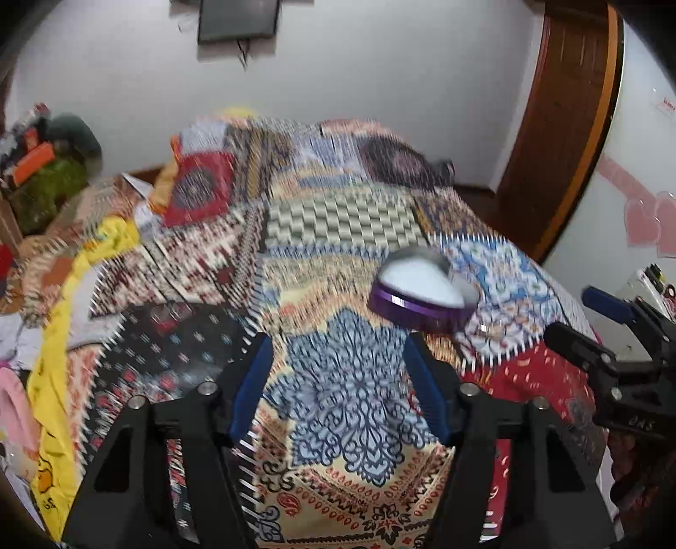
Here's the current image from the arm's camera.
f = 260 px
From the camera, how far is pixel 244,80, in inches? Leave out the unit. 40.0
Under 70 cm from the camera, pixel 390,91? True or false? False
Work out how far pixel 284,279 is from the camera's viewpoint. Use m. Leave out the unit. 0.252
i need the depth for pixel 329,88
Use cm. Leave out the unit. 117.5
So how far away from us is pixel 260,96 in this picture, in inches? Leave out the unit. 43.8
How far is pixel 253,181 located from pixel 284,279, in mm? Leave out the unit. 388
